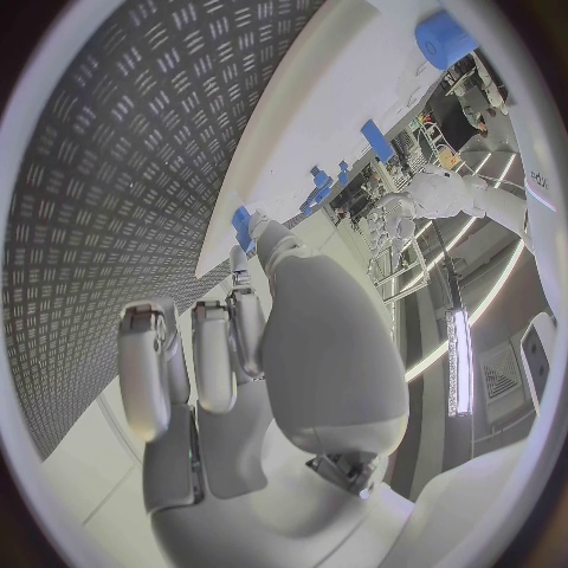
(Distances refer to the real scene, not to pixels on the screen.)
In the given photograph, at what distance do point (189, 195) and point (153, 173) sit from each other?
2.9 centimetres

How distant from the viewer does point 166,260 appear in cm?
10.3

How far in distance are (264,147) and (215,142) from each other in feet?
0.08

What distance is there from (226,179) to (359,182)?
2066 mm

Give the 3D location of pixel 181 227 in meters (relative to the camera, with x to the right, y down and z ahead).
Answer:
(-0.064, -0.030, 0.092)

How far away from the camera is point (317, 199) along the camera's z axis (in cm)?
27.8

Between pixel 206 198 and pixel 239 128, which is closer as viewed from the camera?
pixel 239 128

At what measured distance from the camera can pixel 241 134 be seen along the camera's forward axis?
0.228ft

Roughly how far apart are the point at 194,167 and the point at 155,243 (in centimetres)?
4.6

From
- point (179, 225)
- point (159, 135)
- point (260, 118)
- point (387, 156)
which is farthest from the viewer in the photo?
point (387, 156)

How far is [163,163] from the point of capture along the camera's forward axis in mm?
50

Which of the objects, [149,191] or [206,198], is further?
[206,198]

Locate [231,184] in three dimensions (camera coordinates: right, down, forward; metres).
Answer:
(-0.029, -0.049, 0.089)

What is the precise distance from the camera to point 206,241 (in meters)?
0.13

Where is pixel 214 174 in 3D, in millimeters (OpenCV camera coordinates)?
(-37, -51, 80)

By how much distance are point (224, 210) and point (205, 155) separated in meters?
0.04

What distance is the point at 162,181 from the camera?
0.182ft

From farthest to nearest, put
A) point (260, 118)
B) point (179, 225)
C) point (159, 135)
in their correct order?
point (179, 225)
point (260, 118)
point (159, 135)

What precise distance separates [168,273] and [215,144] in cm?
9.7

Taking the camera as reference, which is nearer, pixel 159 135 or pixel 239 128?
pixel 159 135

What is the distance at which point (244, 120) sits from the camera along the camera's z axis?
2.46 inches

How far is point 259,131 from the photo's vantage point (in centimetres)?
6.6

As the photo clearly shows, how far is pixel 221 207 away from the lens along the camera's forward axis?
102mm
